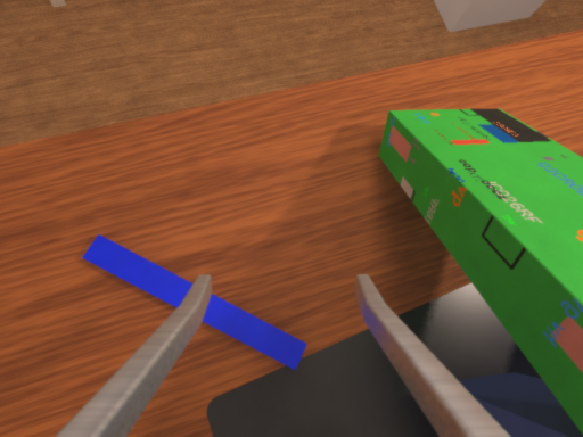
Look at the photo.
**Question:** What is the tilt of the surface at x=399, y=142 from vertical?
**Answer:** About 0°

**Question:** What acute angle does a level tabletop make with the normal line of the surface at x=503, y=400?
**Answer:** About 0°

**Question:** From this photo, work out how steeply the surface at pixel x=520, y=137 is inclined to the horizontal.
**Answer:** About 37°

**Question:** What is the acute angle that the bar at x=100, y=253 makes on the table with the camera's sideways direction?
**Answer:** About 27°

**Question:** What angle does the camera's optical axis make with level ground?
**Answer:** About 74°

